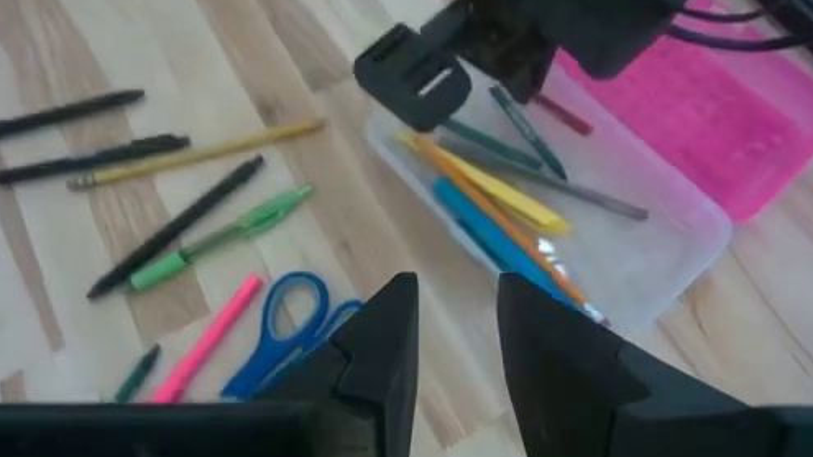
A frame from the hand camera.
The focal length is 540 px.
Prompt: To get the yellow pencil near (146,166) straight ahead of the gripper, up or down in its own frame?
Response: down

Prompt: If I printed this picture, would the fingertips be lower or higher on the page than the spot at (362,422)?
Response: higher

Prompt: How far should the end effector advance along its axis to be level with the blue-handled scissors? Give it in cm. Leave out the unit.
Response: 17.9

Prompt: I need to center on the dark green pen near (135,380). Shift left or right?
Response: left

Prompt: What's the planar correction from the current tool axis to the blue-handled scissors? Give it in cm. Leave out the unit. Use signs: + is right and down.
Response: -8.9, 14.6

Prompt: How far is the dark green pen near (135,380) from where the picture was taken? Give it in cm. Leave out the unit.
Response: 32.7

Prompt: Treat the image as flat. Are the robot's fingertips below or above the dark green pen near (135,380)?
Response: above

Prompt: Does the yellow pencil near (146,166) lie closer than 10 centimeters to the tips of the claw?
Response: no

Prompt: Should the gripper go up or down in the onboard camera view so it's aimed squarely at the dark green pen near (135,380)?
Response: down

